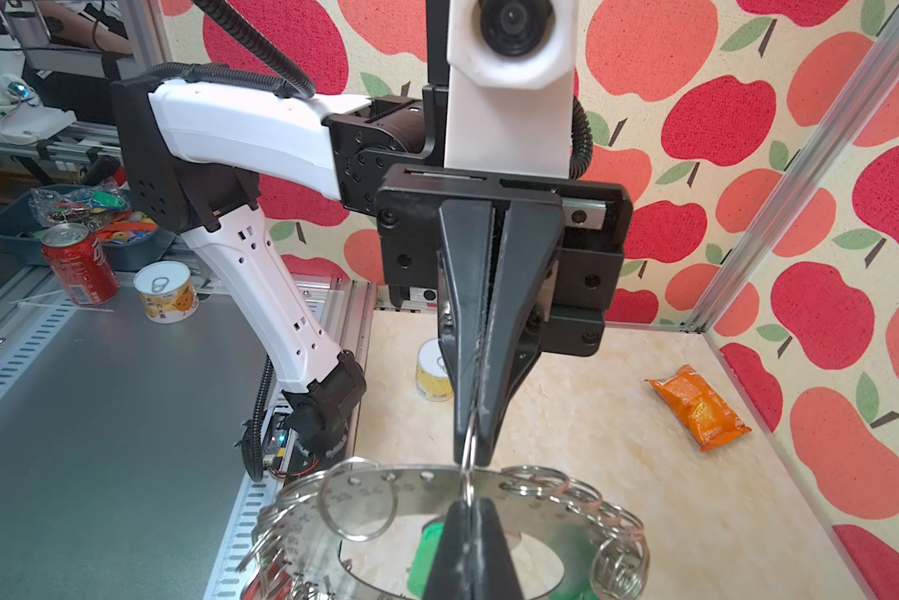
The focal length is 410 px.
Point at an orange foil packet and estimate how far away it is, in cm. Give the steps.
Location: (698, 405)
Opposite edges: (680, 420), (716, 393)
Size in pixels = √((716 - 680)² + (420 - 393)²) = 45 px
Physical size ≈ 7.8 cm
Depth = focal length × physical size / size in pixels = 410 × 7.8 / 45 = 71.1 cm
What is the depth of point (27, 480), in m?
0.487
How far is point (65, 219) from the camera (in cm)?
72.0
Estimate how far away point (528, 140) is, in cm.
15.8
